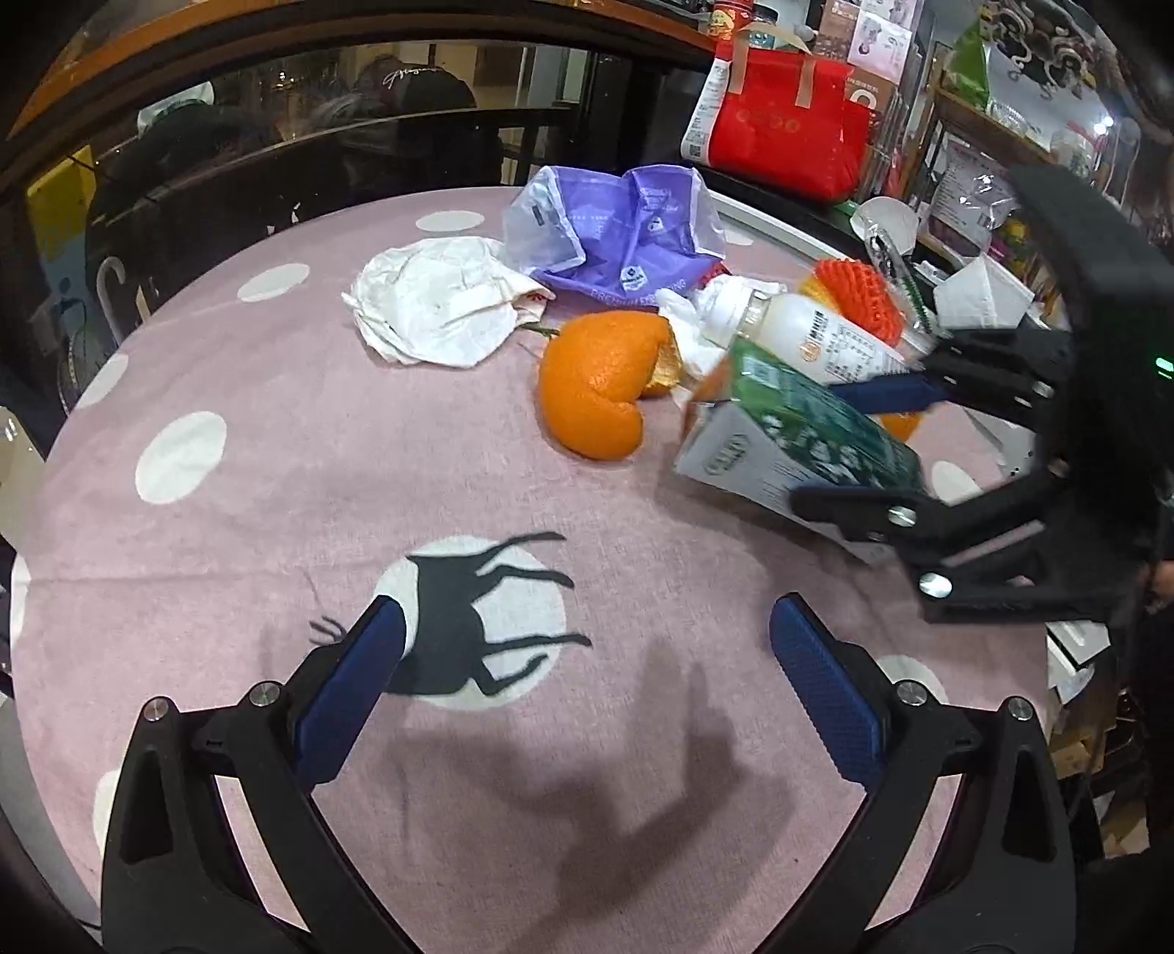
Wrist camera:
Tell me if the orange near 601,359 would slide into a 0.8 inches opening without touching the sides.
No
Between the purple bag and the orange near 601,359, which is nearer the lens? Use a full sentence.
Between the orange near 601,359 and the purple bag, the lens is nearest to the orange.
